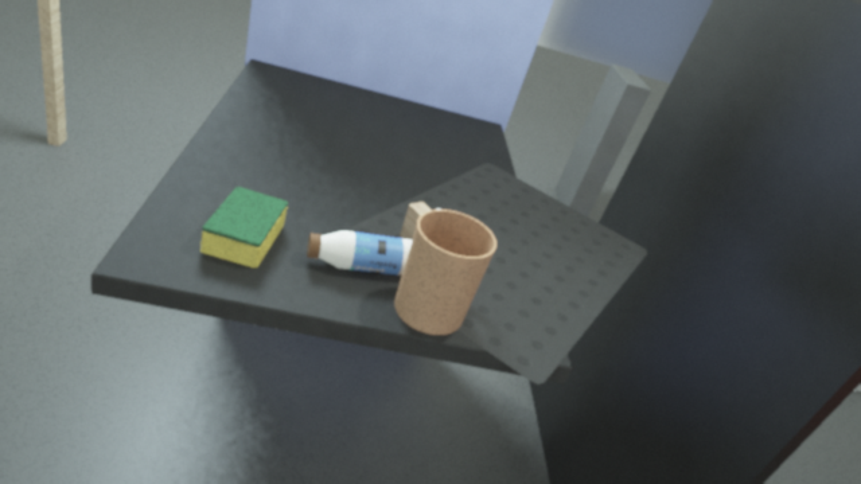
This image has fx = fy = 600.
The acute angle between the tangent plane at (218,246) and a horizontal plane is 90°.
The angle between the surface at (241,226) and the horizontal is 0°.
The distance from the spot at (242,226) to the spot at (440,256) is 24.3 centimetres.
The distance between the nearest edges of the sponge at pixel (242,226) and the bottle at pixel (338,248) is 4.3 centimetres.
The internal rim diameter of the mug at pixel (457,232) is 8.7 centimetres.
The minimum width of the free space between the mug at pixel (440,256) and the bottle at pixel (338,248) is 0.7 centimetres.
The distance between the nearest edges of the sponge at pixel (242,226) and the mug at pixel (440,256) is 16.6 centimetres.
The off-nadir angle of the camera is 58°.
